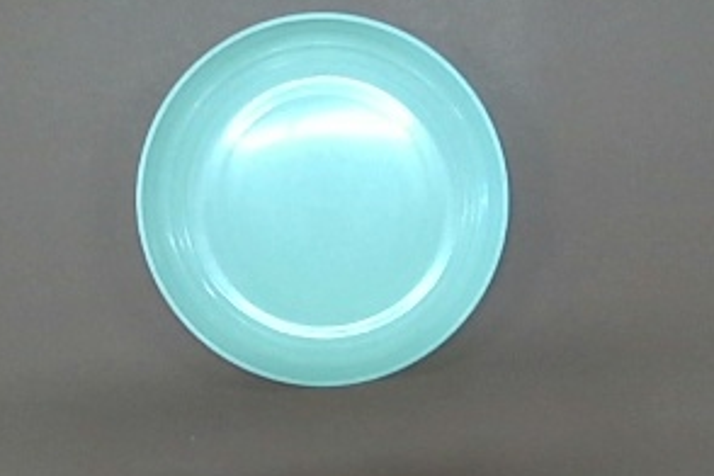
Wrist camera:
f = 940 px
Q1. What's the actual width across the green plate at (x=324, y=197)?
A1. Best guess: 198 mm.

